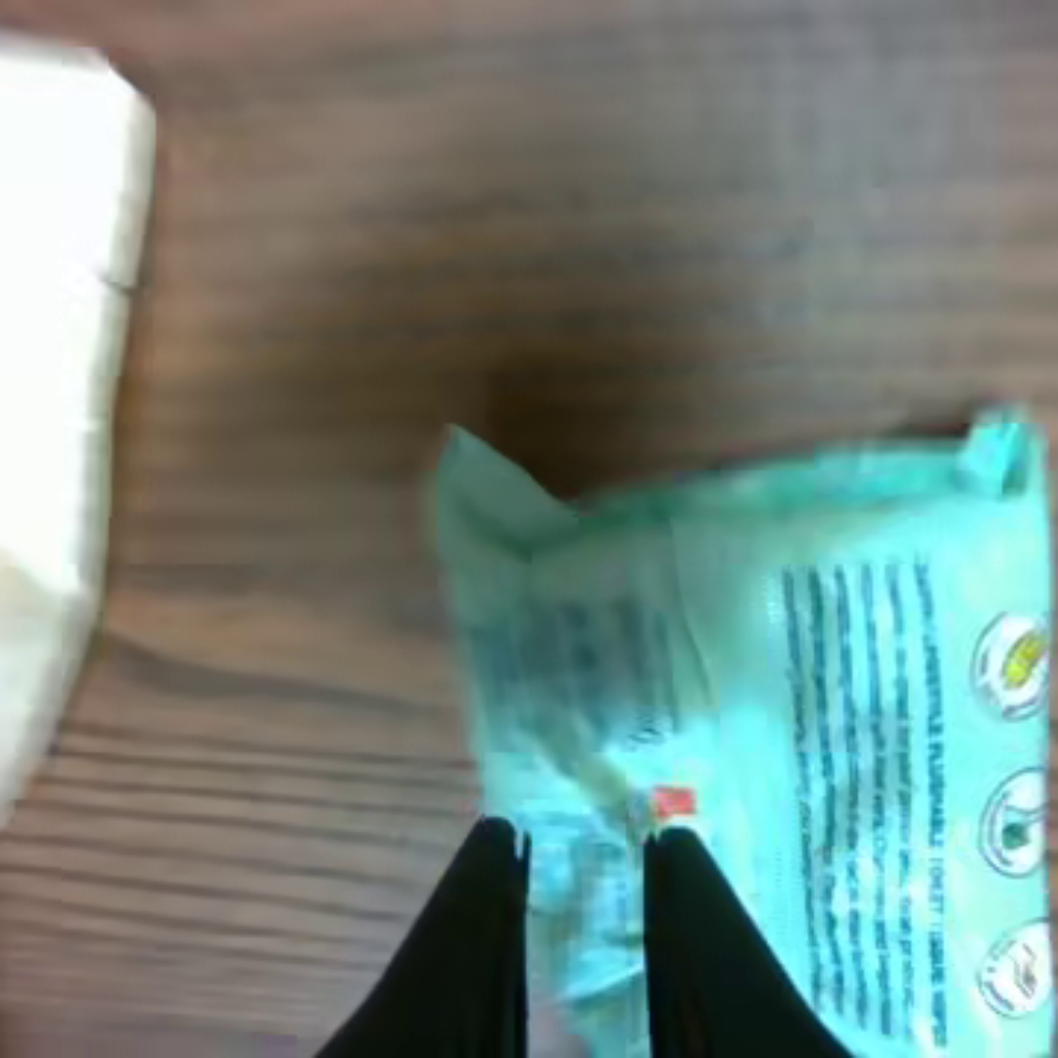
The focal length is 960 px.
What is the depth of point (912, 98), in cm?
12.6
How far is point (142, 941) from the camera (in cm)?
15.1
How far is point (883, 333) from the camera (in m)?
0.132
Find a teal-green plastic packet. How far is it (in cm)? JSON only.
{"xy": [753, 633], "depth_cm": 11.2}
